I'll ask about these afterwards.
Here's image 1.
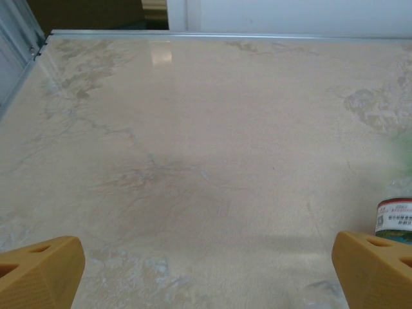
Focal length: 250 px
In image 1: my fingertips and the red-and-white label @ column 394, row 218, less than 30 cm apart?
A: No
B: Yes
B
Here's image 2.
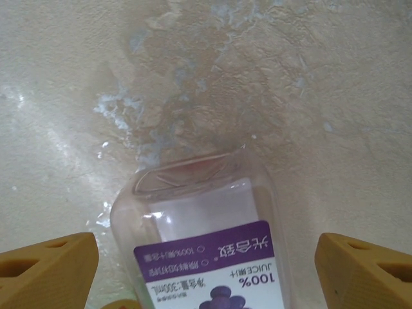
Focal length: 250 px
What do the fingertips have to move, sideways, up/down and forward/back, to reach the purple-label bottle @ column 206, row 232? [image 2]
Left: 0.0 cm, then up: 0.5 cm, then forward: 0.1 cm.
